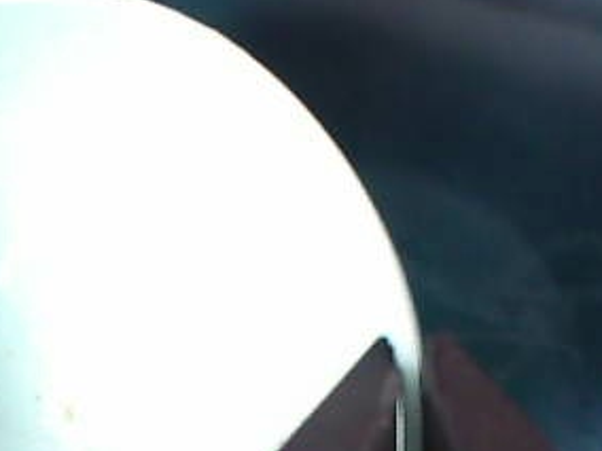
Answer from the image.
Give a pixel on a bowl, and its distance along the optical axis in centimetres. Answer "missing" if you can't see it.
(x=34, y=333), 19 cm
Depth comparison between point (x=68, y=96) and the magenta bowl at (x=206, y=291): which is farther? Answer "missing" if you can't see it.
missing
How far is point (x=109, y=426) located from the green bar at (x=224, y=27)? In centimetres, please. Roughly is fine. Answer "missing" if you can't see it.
missing
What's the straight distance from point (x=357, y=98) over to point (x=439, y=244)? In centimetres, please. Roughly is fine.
4 cm
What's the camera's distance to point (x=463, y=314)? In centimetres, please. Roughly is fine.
20 cm
